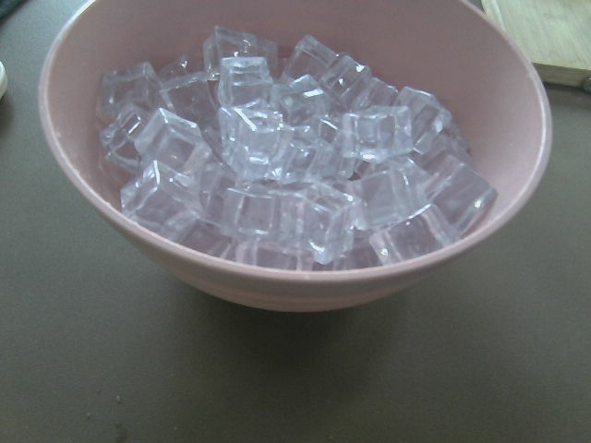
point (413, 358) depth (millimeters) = 211
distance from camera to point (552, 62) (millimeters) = 322
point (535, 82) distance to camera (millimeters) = 184
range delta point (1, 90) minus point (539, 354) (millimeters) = 40
